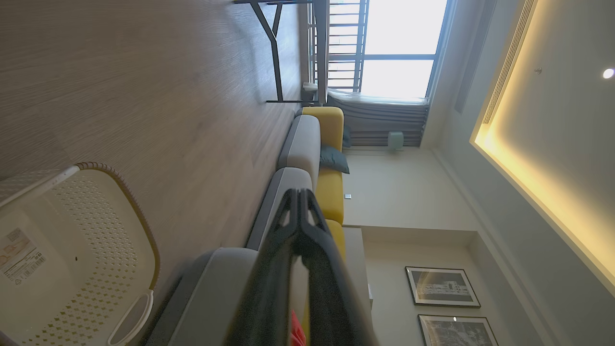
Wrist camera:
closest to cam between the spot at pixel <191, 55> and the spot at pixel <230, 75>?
The spot at pixel <191, 55>.

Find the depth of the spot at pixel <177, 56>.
Roughly 0.76 m.

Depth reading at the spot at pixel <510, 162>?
Roughly 2.16 m.

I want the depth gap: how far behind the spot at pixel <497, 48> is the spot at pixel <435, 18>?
Roughly 0.59 m.

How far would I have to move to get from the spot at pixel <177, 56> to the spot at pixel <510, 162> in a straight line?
Roughly 2.77 m.

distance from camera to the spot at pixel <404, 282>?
Roughly 2.17 m.

